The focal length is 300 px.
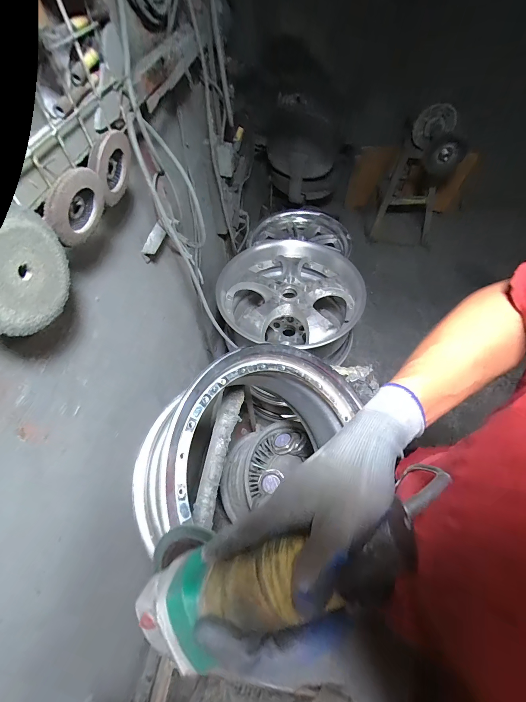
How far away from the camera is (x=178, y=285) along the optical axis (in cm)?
83.2

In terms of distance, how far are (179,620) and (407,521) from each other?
195 mm

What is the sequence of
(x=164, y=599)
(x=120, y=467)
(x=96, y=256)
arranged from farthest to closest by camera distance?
(x=120, y=467) → (x=96, y=256) → (x=164, y=599)

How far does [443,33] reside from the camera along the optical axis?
0.356 metres

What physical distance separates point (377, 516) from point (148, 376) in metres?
0.733

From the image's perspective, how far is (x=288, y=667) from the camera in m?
0.211

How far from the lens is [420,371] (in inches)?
10.61

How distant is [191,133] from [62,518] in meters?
1.040

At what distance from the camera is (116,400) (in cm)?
67.2

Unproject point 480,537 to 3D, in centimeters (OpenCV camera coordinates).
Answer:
(17.0, 14.5, 23.0)

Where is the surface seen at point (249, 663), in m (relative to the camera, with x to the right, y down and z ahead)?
(-0.010, 0.219, 0.207)

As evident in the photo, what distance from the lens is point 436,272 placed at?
1839 mm

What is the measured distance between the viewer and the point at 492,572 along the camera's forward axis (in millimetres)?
206

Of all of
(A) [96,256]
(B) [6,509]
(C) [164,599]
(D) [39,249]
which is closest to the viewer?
(C) [164,599]

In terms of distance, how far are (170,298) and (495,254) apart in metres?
1.901

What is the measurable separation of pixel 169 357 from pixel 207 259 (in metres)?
0.656

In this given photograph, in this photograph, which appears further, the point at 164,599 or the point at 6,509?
the point at 6,509

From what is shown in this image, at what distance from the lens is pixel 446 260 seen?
5.974 ft

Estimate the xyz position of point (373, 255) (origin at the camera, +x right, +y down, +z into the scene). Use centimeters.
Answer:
(67.6, -58.3, 180.9)

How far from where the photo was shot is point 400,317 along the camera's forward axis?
1476 millimetres

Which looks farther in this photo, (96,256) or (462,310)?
(96,256)

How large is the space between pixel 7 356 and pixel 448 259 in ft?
6.998

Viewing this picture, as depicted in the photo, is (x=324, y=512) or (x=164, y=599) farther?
(x=164, y=599)
